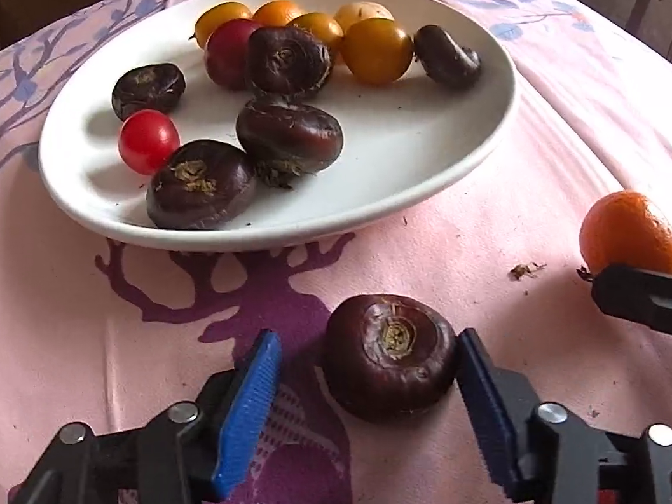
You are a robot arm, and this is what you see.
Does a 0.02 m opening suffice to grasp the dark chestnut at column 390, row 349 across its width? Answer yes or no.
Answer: no
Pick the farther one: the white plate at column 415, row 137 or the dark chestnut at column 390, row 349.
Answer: the white plate
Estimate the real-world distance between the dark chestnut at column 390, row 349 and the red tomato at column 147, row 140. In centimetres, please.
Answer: about 12.9 cm
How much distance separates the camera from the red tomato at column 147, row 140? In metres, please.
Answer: about 0.143 m
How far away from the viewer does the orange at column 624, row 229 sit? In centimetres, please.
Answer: about 11.3 cm
